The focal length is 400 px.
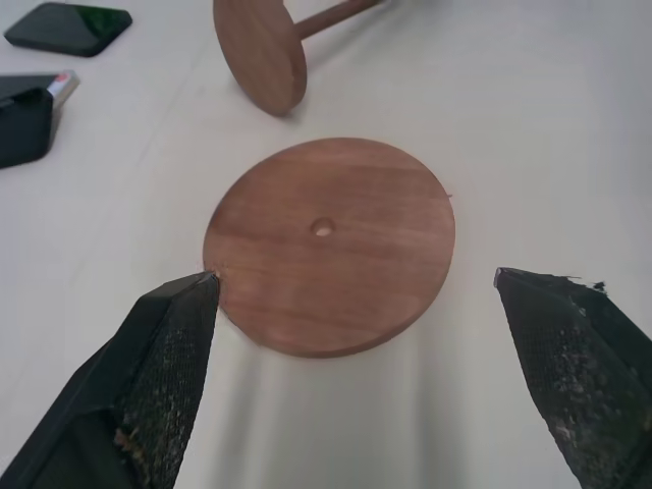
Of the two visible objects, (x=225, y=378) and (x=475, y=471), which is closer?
(x=475, y=471)

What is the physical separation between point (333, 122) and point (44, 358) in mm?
232

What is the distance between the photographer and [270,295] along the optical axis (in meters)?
0.209

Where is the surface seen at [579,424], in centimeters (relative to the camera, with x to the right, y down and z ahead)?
(4.5, 3.2, 7.1)

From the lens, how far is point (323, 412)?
0.180m

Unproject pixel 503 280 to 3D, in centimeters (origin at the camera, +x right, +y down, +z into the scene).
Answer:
(4.4, 0.9, 10.0)

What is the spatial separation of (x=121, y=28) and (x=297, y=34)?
0.288 meters

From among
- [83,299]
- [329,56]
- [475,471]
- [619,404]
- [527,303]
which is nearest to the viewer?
[619,404]

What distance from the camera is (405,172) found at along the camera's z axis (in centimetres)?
23.6

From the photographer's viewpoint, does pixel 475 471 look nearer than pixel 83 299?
Yes

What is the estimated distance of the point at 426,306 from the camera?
0.191 m

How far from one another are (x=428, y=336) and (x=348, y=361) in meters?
0.039

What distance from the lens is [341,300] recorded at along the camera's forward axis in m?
0.200

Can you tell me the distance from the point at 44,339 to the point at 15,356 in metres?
0.018

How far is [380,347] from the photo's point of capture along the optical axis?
191 millimetres

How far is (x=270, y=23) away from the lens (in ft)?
0.795

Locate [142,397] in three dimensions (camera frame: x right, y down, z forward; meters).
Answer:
(-0.029, 0.023, 0.062)

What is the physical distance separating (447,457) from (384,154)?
167mm

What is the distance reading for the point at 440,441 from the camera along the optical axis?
16.5 centimetres

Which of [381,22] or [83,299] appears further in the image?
[381,22]

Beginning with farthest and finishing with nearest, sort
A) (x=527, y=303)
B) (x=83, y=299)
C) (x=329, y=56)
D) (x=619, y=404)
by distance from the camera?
(x=329, y=56) → (x=83, y=299) → (x=527, y=303) → (x=619, y=404)

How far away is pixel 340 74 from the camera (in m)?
0.317

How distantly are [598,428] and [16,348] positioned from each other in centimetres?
28.0
